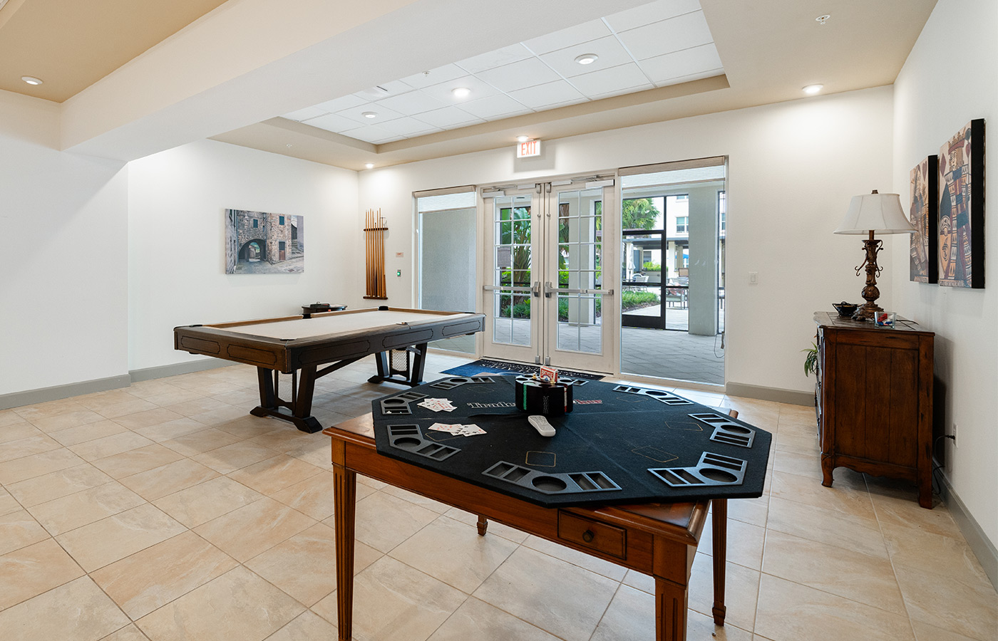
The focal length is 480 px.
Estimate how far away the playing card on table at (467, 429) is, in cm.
142.7
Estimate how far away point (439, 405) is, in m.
1.662
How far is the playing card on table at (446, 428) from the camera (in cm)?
145.4
